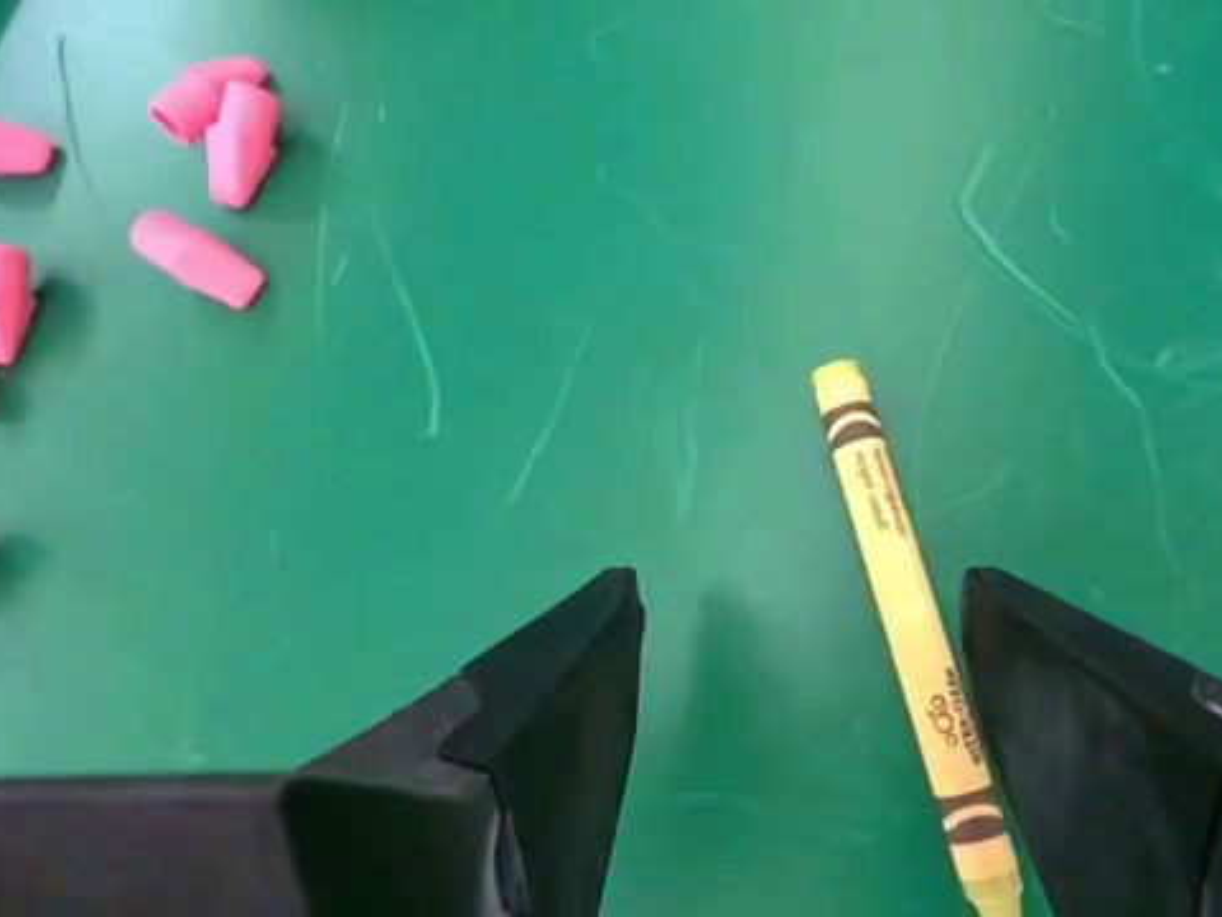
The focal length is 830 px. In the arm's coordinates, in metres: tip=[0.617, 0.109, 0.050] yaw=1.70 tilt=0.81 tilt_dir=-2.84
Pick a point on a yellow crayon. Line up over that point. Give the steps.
Yellow crayon: pixel (912, 622)
Where the gripper would land: (814, 646)
Error right in the image ≈ 0.015 m
Error up in the image ≈ 0.002 m
Image right, in the arm's axes = (cos(yaw), sin(yaw)) = (cos(1.70), sin(1.70)) = (-0.129, 0.992)
Image up, in the arm's axes = (-sin(yaw), cos(yaw)) = (-0.992, -0.129)
Move = error right × image right + error up × image up = 0.015 × (-0.129, 0.992) + 0.002 × (-0.992, -0.129) = (-0.004, 0.015) m
New position = tip + move = (0.617, 0.109) + (-0.004, 0.015) = (0.613, 0.124) m
Length of the move = √((-0.004)² + 0.015²) = 0.016 m
Lined up already (within 0.02 m)? 0.016 < 0.02, so yes
